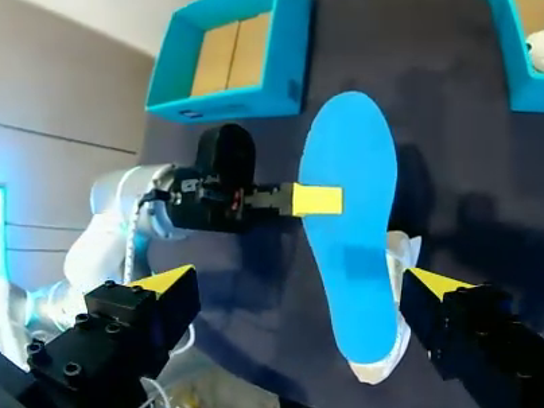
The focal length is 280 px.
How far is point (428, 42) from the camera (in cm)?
46.4
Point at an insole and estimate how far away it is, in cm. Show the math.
Position in the image: (349, 152)
Edges: (304, 227), (387, 227)
Apparent span = 387 - 304 = 83 px
True span: about 7.0 cm
Distance from the camera = focal length * true span / apparent span = 280 * 7.0 / 83 = 23.6 cm
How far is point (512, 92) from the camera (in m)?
0.36
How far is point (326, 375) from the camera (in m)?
0.47
